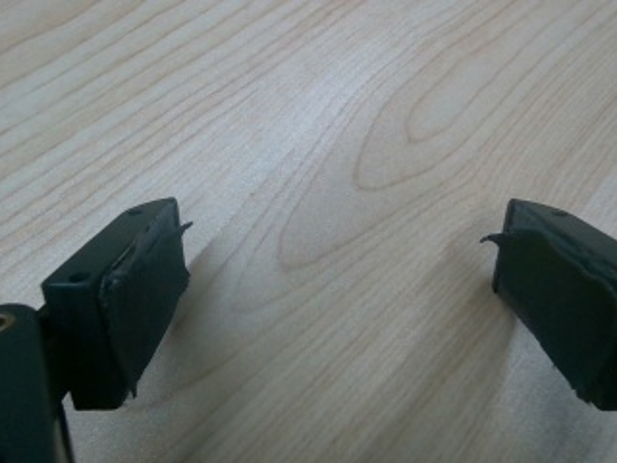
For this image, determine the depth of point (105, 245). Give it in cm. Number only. 7.7
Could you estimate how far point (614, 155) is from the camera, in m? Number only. 0.140
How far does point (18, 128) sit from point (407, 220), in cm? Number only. 13.2
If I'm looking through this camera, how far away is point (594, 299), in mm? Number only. 71
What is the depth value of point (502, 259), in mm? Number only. 102
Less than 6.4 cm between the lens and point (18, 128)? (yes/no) No
